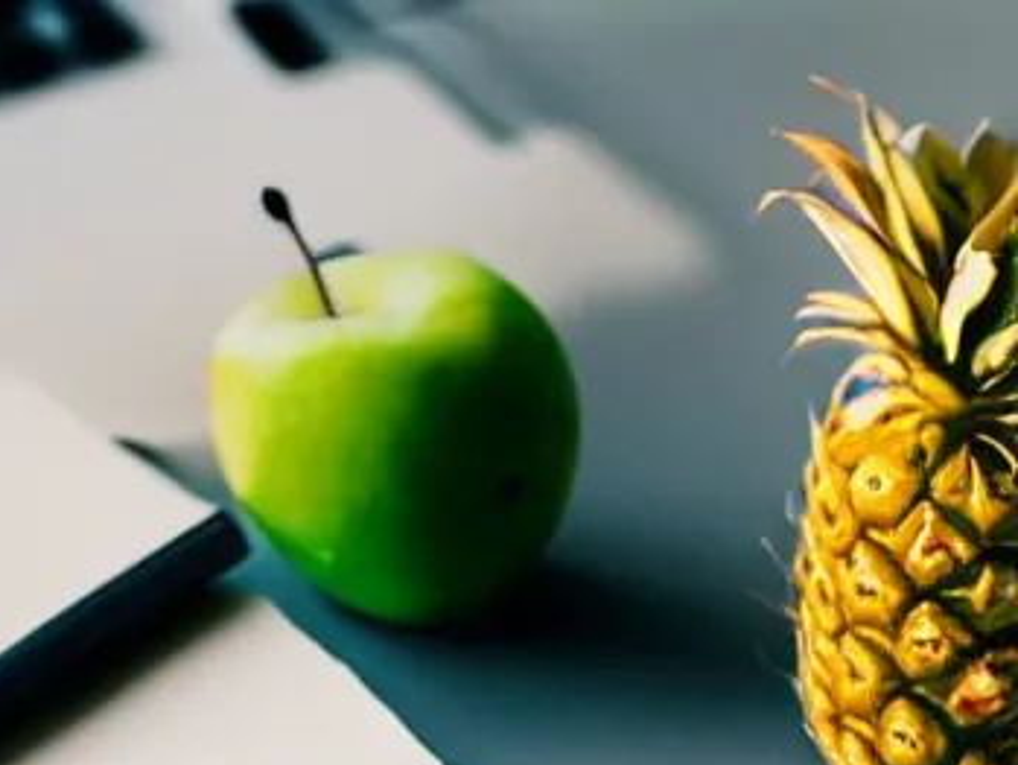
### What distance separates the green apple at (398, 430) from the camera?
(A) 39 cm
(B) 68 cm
(B) 68 cm

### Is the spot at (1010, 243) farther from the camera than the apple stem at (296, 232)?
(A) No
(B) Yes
(A) No

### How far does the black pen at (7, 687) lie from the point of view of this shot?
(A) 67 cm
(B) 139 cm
(A) 67 cm

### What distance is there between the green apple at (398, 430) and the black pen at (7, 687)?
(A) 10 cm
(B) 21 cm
(A) 10 cm

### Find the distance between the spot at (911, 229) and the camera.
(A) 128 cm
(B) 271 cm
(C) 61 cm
(C) 61 cm

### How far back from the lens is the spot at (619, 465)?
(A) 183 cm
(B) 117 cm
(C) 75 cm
(C) 75 cm

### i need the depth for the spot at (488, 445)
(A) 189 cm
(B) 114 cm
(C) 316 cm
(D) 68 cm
(D) 68 cm

